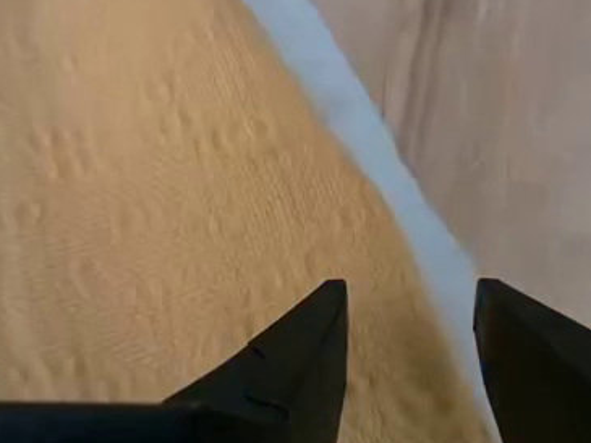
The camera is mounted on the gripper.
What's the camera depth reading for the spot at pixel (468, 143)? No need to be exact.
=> 0.19 m.
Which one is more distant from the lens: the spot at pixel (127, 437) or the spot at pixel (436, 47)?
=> The spot at pixel (436, 47).
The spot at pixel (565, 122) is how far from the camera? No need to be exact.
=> 0.19 m.
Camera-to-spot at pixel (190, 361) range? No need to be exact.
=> 0.18 m.
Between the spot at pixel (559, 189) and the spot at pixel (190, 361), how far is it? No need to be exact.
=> 0.14 m.
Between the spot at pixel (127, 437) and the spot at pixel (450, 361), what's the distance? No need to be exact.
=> 0.16 m.
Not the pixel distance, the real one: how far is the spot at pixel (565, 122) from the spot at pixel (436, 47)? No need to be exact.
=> 0.06 m.
